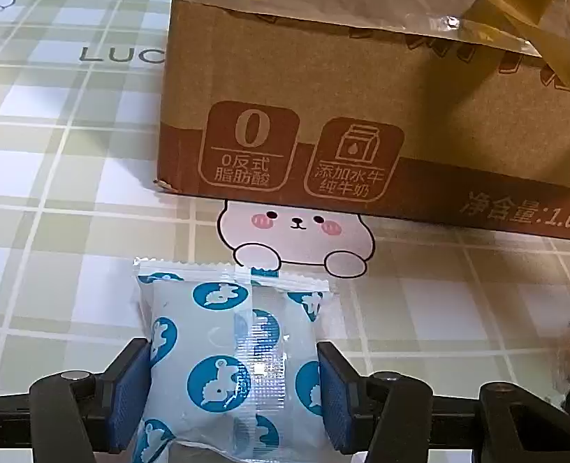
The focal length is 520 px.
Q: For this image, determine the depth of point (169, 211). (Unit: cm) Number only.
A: 21.7
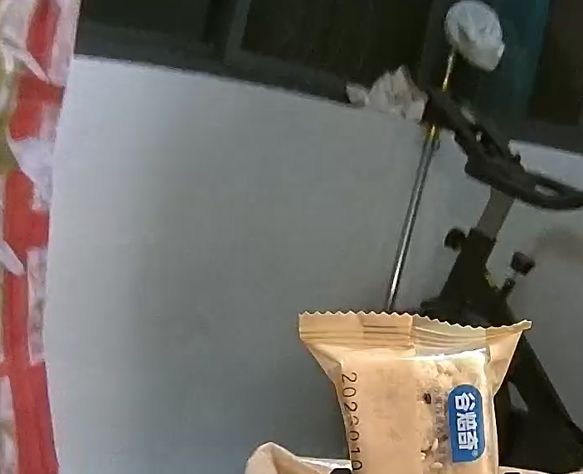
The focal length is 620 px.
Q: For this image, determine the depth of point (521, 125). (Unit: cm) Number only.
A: 167.3
